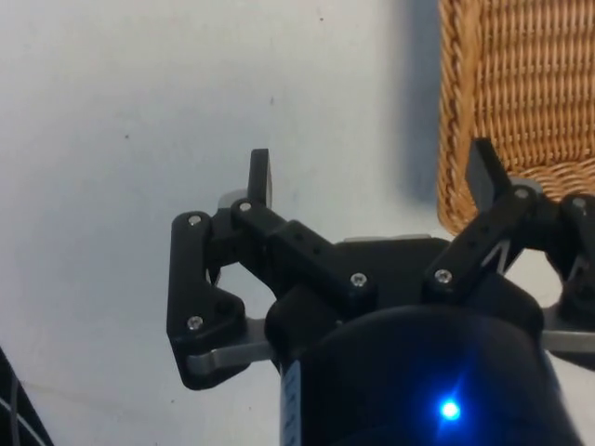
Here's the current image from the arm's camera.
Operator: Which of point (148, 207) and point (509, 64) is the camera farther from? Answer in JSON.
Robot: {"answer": "point (148, 207)"}
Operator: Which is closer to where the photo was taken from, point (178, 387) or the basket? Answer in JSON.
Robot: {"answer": "basket"}
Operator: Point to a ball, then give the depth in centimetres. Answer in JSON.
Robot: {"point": null, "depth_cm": null}
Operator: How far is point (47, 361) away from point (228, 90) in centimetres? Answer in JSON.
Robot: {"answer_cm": 35.4}
